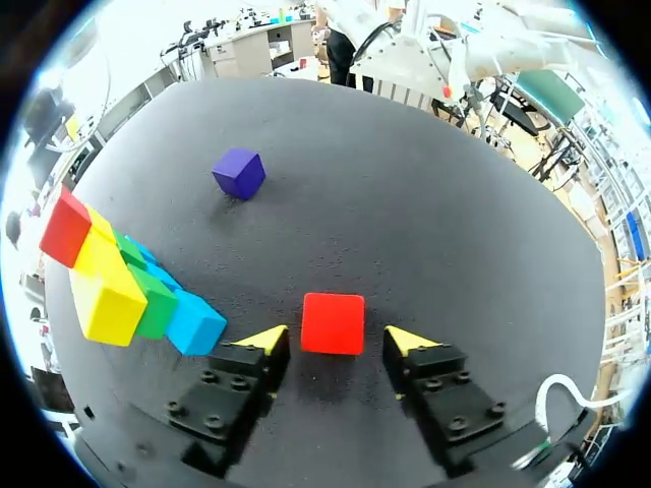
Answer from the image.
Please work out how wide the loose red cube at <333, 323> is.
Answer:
3.1 cm.
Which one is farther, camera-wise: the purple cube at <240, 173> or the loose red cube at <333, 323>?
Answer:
The purple cube.
